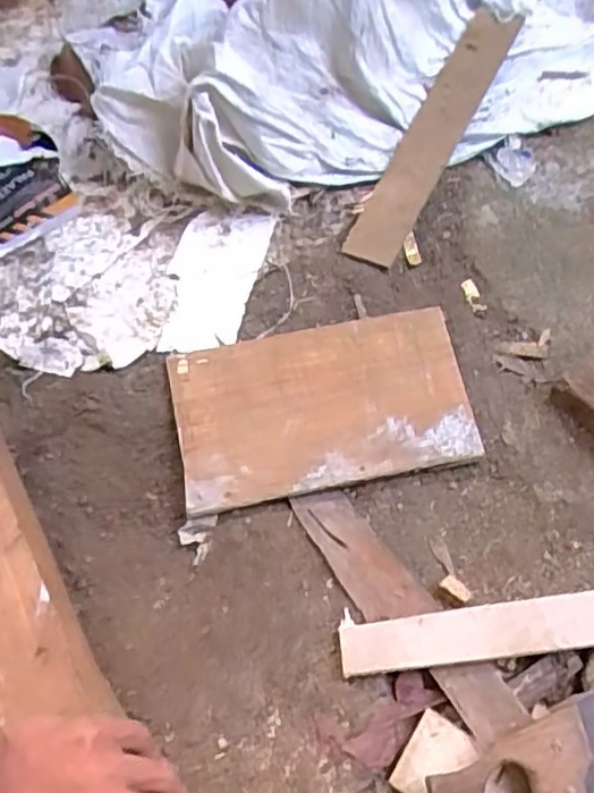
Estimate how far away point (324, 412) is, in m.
0.66
